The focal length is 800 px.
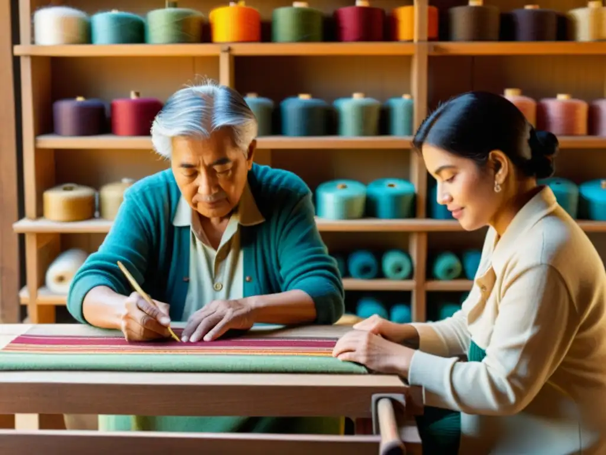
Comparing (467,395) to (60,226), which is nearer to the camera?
(467,395)

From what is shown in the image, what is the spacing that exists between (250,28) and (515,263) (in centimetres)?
249

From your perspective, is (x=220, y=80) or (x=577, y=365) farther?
(x=220, y=80)

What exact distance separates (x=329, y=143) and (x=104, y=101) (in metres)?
1.20

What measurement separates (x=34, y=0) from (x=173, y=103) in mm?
2234

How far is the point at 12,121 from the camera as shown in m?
3.75

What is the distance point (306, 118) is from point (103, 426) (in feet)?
6.87

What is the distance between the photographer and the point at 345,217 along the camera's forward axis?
3738mm

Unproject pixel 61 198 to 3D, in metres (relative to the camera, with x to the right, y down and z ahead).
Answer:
(-1.12, -0.14, 3.70)

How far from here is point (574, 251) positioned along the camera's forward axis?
142 centimetres

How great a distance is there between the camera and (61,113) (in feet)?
12.2

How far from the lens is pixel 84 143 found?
371 centimetres

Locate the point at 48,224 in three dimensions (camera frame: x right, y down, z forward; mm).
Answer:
(-1185, -12, 3703)

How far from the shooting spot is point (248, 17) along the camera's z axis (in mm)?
3613

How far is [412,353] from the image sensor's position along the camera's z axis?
4.85 feet

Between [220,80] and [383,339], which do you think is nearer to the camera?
[383,339]

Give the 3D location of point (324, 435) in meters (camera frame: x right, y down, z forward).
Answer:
(0.03, 0.33, 1.25)

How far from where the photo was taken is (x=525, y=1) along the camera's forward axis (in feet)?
13.0

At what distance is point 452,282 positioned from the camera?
382 centimetres

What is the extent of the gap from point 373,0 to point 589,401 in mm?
2887

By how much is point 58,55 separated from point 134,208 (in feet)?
6.49
